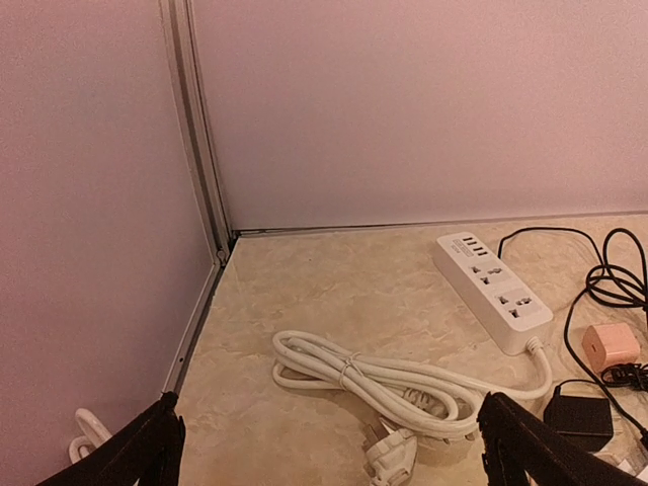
Operator: Numbering the items starting from the image's left edge, which gets number 1, the white power strip or the pink adapter?
Robot: The white power strip
Operator: Is the white power strip in the direction the gripper goes when it moves right in the camera image?
Robot: Yes
Operator: With the camera turning leftward, would whatever is at the centre of the current view leave the shot later or earlier than the pink adapter?
Robot: Later
